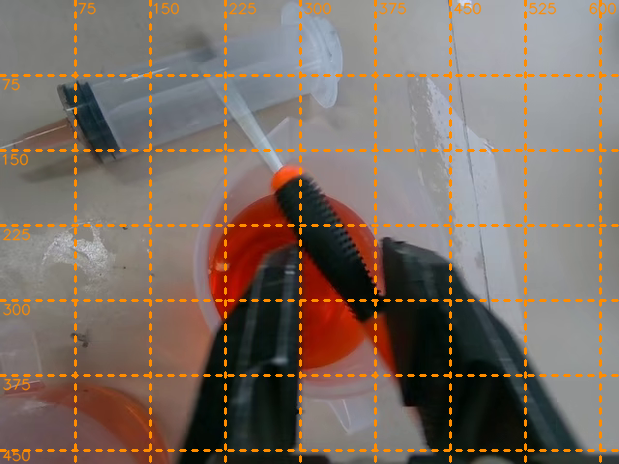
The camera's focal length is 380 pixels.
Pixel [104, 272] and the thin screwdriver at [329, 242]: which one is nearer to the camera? Depth-wise, of pixel [104, 272] and the thin screwdriver at [329, 242], the nearer is the thin screwdriver at [329, 242].
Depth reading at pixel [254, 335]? Judging by eye, pixel [254, 335] is 2.6 inches from the camera.
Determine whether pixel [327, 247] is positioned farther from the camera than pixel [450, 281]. yes
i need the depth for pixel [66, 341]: From the viewpoint of this photo, pixel [66, 341] is 6.1 inches away.
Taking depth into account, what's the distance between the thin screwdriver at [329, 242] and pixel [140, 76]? As the crow flies, the thin screwdriver at [329, 242] to pixel [140, 76] is 5.0 inches.
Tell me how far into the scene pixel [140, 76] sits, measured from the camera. The camera sees pixel [140, 76] at a depth of 6.7 inches.
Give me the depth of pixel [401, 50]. From the lens, pixel [401, 50] is about 9.2 inches away.
